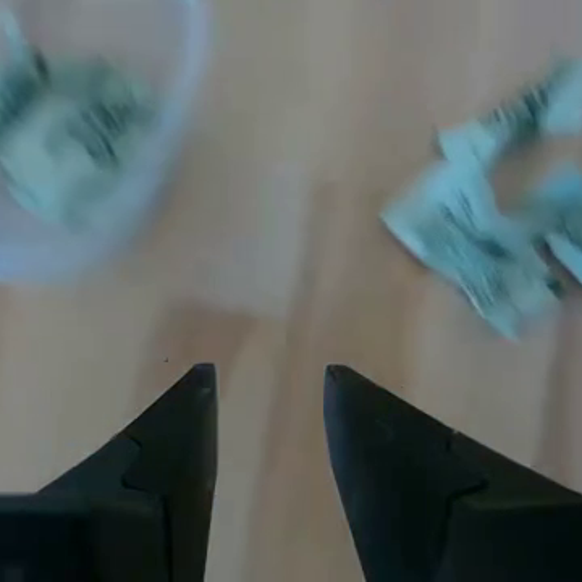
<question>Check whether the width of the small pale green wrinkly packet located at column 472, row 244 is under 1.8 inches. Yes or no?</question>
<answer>yes</answer>
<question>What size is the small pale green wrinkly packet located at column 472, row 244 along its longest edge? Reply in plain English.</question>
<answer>Around 2.3 inches, longest side.</answer>
